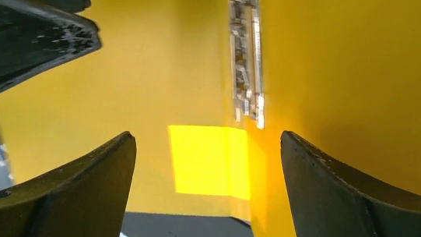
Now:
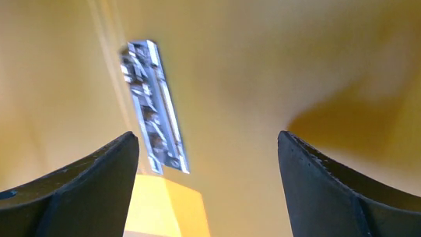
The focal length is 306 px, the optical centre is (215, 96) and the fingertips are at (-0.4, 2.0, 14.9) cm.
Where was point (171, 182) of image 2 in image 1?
[248, 135]
